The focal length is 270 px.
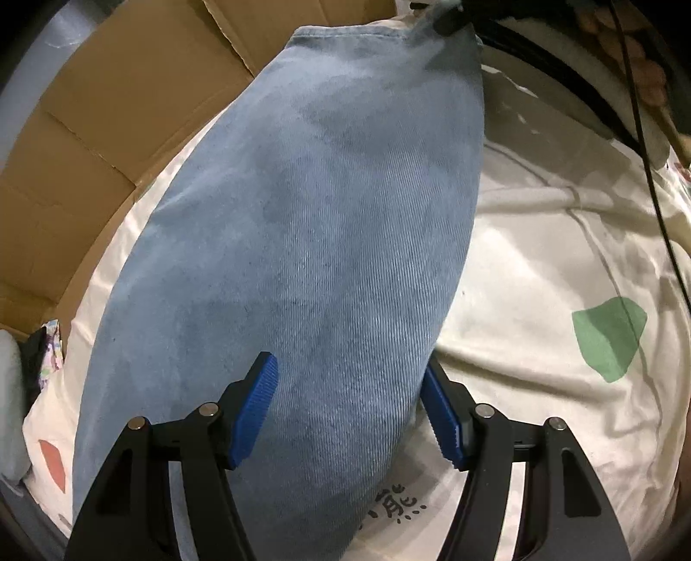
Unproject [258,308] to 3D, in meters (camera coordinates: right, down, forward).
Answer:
(-0.042, 0.010, 0.127)

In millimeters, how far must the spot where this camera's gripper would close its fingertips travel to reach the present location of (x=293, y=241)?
63

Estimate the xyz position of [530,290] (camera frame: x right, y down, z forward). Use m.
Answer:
(0.086, 0.001, 0.100)

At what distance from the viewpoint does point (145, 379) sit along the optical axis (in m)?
0.133

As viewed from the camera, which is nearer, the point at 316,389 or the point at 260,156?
the point at 316,389

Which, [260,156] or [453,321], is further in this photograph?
[260,156]

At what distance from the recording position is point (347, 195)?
0.131 meters

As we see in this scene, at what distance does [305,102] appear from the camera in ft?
0.538

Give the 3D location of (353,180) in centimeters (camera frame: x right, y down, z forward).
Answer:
(0.5, -5.7, 13.3)

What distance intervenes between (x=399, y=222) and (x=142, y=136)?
0.383 metres

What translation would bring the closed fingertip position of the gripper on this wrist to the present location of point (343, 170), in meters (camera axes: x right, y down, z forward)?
(0.000, -0.100, 0.006)

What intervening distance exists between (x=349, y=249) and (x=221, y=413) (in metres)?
0.087

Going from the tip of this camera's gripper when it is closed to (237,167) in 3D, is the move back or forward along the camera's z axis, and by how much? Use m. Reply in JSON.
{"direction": "forward", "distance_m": 0.038}

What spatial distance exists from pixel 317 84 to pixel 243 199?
116 mm

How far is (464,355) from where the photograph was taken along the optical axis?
0.340 ft

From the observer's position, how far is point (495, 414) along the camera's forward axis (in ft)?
0.215

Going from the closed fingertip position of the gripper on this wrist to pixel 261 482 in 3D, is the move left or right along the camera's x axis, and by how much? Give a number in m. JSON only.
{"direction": "left", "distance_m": 0.038}

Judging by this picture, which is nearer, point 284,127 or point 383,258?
point 383,258

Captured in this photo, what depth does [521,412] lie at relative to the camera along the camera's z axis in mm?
91

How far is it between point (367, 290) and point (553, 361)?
0.095 m

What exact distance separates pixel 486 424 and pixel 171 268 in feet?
0.633

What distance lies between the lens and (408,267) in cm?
11.2

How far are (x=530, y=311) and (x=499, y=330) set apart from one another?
0.060 feet

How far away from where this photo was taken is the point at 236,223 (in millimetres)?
149

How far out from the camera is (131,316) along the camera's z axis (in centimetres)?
15.5
